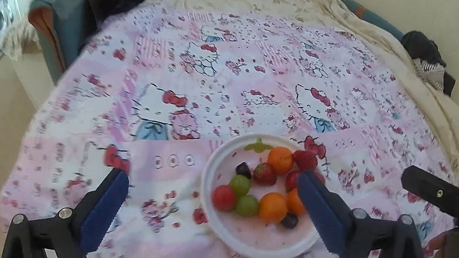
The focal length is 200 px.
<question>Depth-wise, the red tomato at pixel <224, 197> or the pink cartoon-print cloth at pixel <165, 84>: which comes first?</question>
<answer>The red tomato is in front.</answer>
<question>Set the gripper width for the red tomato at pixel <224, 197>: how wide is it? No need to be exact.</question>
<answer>The red tomato at pixel <224, 197>: about 3 centimeters.</answer>
